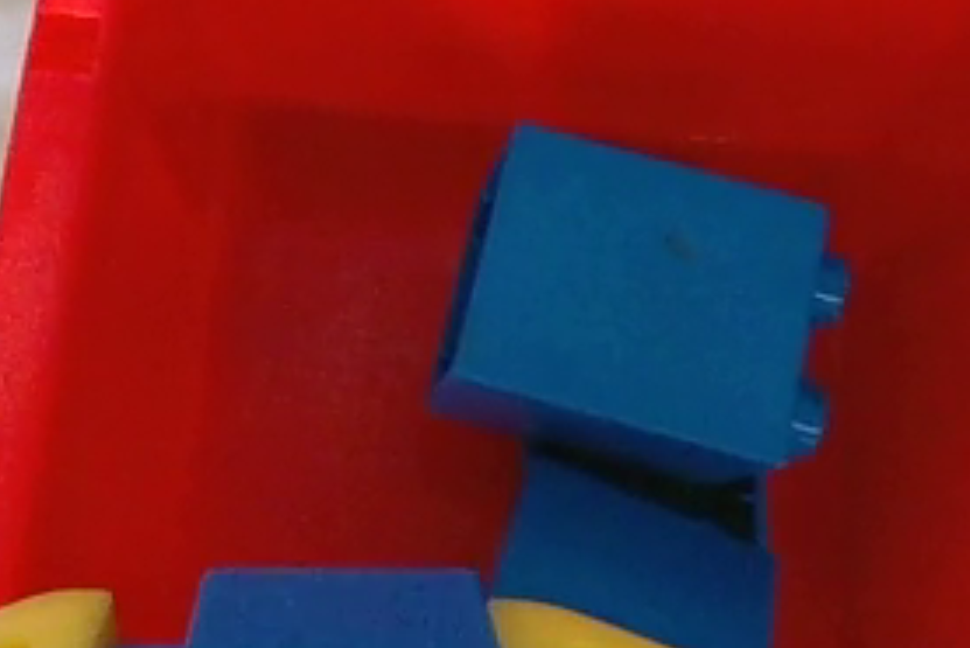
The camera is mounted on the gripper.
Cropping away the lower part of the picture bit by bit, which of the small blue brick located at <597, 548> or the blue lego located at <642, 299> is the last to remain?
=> the blue lego
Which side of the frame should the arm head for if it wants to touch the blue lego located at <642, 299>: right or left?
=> right
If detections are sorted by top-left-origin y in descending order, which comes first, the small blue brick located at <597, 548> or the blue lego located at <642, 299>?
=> the small blue brick
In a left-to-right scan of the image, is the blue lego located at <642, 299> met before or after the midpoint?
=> after
